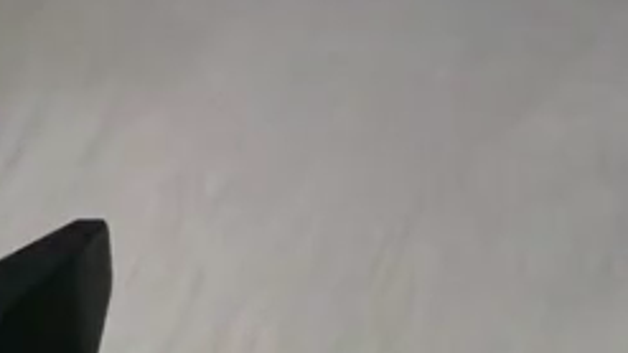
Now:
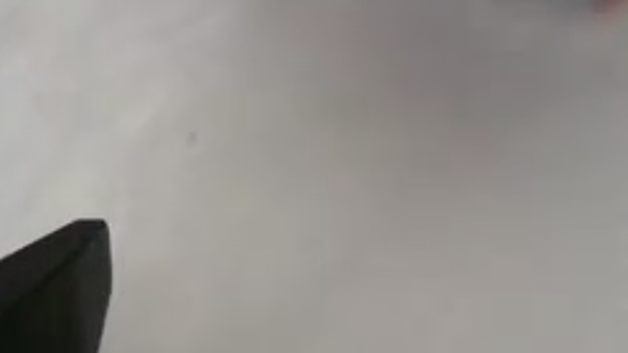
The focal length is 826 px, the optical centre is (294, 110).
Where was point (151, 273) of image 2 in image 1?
[247, 257]
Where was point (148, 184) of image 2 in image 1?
[231, 213]
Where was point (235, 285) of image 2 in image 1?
[292, 254]
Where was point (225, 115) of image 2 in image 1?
[259, 170]
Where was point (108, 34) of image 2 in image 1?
[186, 143]
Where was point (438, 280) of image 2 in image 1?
[397, 227]
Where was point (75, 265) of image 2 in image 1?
on the gripper
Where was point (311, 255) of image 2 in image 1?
[326, 229]
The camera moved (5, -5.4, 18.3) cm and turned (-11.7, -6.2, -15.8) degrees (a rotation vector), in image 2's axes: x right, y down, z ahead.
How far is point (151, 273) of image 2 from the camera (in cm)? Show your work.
Match in image 1: (247, 257)
Lens distortion: small
With the camera's turn undone = (247, 257) rotated by (11.7, 6.2, 15.8) degrees = (321, 83)
Parallax in y = 83 - 273 = -190 px
Pixels from centre = 83 - 110 = -27 px
Depth = (focal length · move down - pixels from centre · move ahead) / parallax = (826 · (-5.4) - (-27) · 18.3) / (-190) = (-4460.4 - (-494.1)) / (-190) = -3966.3 / (-190) = 20.9 cm
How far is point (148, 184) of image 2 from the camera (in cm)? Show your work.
Match in image 1: (231, 213)
Lens distortion: small
With the camera's turn undone = (231, 213) rotated by (11.7, 6.2, 15.8) degrees = (317, 37)
Parallax in x = 317 - 148 = 169 px
Pixels from centre = 317 - 294 = 23 px
Depth = (focal length · move right - pixels from centre · move ahead) / parallax = (826 · 5 - 23 · 18.3) / 169 = (4130 - 420.9) / 169 = 3709.1 / 169 = 21.9 cm
